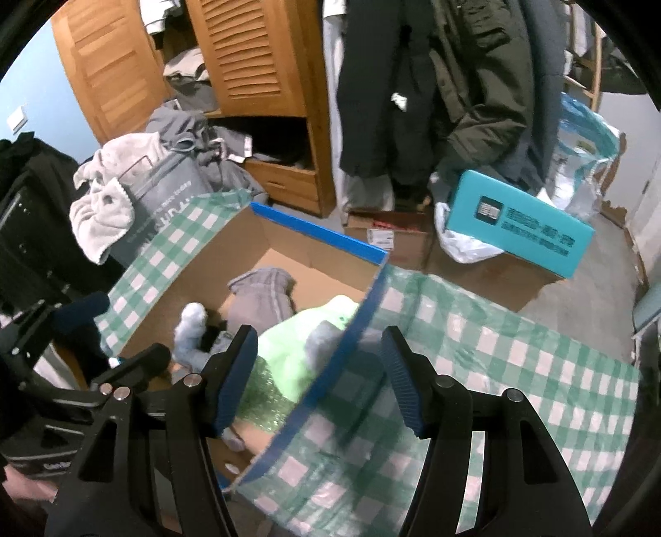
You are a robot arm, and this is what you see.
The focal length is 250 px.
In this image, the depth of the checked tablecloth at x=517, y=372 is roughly 11 in.
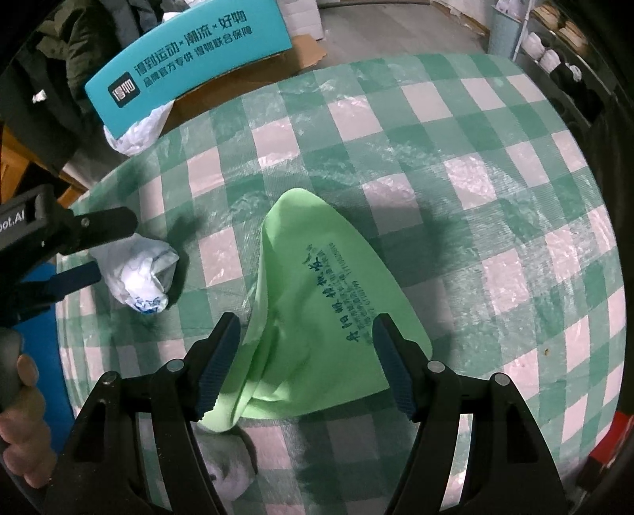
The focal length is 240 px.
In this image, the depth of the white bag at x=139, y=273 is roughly 5 in.
